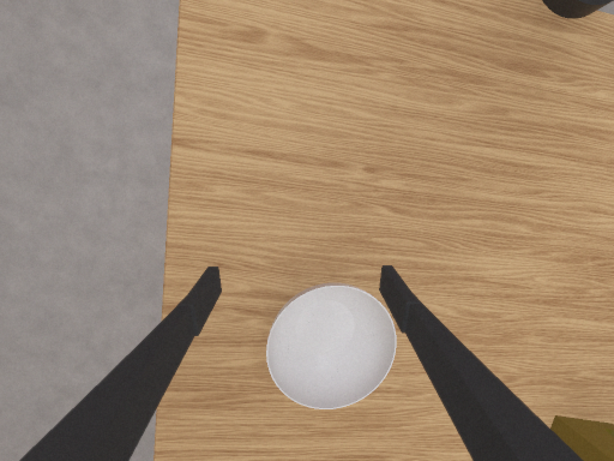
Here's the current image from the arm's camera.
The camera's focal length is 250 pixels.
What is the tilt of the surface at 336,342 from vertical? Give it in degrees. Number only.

90

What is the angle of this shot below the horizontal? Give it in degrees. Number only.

80

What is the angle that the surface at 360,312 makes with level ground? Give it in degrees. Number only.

34

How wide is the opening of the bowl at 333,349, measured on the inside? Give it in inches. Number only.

4.3

